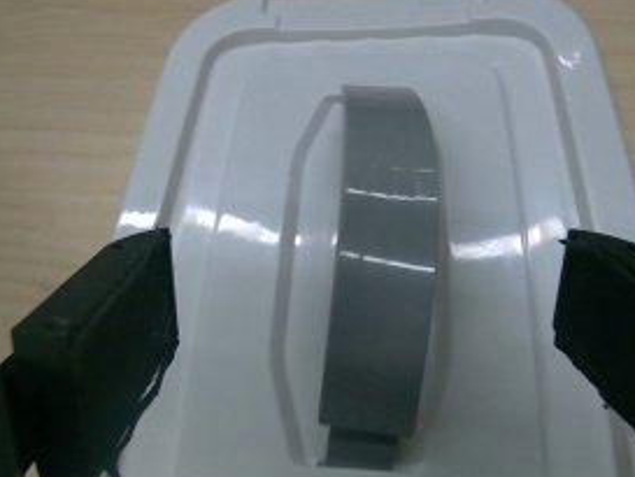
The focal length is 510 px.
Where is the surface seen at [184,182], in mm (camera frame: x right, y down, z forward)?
(-48, -20, 182)

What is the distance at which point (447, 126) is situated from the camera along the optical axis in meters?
0.182

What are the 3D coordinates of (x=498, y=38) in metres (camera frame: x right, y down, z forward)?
(0.071, -0.078, 0.195)

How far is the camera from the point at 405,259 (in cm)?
11.7

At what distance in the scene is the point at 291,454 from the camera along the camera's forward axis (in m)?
0.139

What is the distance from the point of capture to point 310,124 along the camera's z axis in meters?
0.187

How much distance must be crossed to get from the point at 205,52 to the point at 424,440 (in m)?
0.166

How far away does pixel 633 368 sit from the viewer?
7.7 centimetres

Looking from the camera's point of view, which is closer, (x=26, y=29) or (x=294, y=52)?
(x=294, y=52)

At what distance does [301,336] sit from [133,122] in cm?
12.0

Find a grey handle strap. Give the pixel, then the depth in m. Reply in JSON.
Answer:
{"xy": [387, 259], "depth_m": 0.118}

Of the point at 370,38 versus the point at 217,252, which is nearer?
the point at 217,252

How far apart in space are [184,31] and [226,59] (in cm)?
2.4

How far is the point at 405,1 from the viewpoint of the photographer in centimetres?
20.8

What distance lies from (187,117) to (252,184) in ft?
0.133

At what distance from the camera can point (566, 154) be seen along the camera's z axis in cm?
17.1

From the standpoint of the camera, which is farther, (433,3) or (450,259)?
(433,3)

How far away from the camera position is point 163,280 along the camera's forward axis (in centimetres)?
8.8
